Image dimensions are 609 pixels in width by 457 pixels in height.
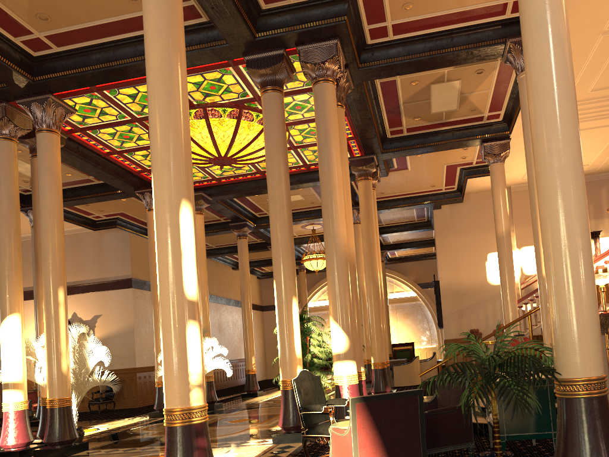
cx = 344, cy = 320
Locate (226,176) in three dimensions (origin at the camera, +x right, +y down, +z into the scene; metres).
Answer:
(-3.21, -3.85, 13.81)

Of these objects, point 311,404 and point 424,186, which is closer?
point 311,404

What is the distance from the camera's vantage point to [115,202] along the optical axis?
15.2m

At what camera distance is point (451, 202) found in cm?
1729

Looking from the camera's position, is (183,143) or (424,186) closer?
(183,143)

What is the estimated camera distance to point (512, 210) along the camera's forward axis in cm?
1746

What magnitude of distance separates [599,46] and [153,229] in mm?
10687

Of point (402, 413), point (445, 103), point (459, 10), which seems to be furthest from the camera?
point (445, 103)

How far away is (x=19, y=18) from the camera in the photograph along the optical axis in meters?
7.07

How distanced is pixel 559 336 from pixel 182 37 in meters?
4.16

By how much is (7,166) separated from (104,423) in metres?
6.53

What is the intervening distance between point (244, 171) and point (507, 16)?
7585 mm

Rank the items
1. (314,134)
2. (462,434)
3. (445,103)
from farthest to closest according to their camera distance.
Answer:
(314,134) > (445,103) > (462,434)

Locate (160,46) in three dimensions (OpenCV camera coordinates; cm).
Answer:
(-164, -238, 449)

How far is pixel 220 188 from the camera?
14.4 m

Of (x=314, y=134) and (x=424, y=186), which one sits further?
(x=424, y=186)

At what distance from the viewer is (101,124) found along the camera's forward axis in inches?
404

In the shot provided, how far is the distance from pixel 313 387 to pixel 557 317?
10.5 ft

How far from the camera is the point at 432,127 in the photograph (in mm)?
11908

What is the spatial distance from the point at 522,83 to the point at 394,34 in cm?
219

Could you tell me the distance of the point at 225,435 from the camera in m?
8.94

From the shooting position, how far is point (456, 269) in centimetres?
1792

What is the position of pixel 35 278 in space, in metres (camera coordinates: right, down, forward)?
(-5.66, -0.77, 9.45)
